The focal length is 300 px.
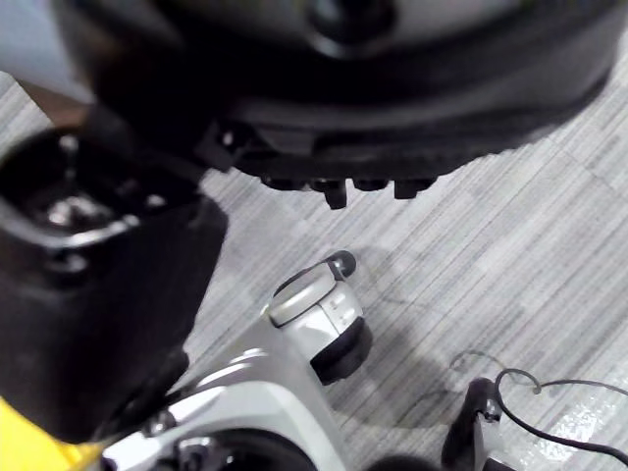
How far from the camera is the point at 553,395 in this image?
22.28 inches

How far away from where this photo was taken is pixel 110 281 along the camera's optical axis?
80 millimetres

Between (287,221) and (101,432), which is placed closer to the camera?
(101,432)

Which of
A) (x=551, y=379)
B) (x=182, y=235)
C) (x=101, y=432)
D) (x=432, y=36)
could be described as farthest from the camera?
(x=551, y=379)

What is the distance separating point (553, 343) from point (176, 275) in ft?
2.432

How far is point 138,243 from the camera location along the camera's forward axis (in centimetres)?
7.0

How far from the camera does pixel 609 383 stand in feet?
1.871

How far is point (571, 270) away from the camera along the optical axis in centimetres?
58.9

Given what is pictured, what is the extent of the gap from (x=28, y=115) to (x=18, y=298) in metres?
1.005

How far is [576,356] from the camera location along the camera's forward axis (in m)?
0.582

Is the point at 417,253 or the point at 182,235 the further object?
the point at 417,253

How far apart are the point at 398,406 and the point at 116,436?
60.2 cm

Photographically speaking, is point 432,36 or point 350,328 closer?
point 432,36

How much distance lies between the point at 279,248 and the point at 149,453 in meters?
0.535

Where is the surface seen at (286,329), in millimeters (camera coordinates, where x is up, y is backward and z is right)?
(-89, -296, -34)

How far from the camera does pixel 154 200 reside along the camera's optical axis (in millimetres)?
68

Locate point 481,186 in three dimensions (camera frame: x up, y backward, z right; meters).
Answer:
(0.111, -0.618, 0.336)

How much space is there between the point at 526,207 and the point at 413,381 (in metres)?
0.426

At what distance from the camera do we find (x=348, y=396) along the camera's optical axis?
0.635m

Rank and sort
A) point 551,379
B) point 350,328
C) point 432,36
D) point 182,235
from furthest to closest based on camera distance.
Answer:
point 551,379 → point 350,328 → point 182,235 → point 432,36

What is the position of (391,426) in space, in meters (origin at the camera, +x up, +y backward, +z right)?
(-0.390, -0.622, 0.149)

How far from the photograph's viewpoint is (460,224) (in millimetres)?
620

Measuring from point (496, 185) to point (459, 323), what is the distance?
294 mm
